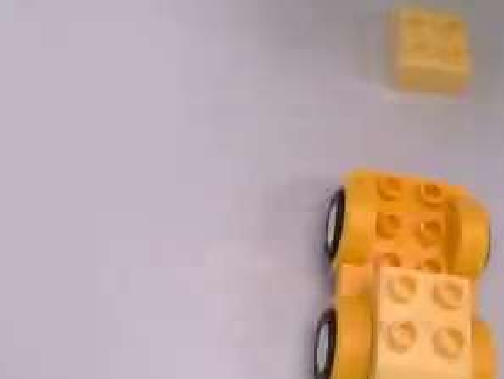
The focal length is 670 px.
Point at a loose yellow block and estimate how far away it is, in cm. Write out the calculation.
Position in the image: (433, 48)
Edges: (430, 9), (430, 92)
Span in the image = 92 − 9 = 83 px
Actual span ≈ 4.1 cm
Depth = focal length × actual span ÷ span in the image = 670 × 4.1 ÷ 83 = 33.1 cm
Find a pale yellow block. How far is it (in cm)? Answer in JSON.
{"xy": [425, 345], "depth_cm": 21.6}
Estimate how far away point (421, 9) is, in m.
0.346
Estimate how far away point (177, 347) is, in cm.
24.1
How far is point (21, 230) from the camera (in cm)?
25.3
